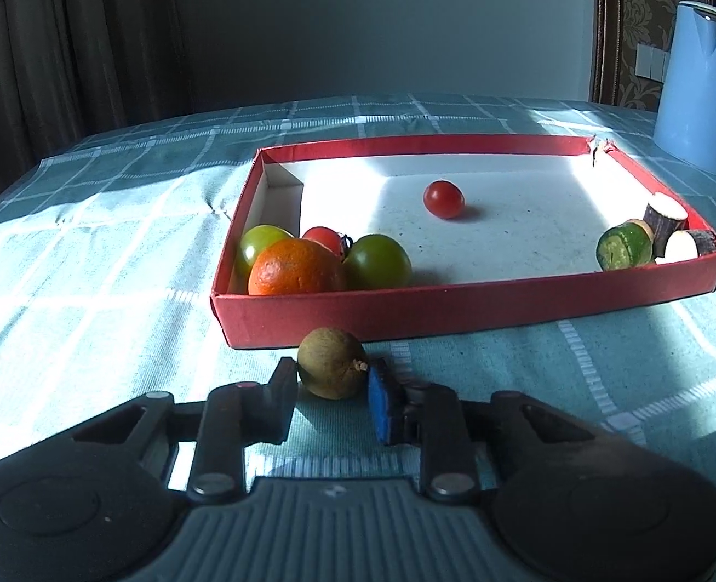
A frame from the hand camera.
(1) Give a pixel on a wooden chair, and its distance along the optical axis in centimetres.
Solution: Can't see any wooden chair
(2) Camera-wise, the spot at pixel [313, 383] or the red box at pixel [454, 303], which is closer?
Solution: spot at pixel [313, 383]
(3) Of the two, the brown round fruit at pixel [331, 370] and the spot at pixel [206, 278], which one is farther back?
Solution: spot at pixel [206, 278]
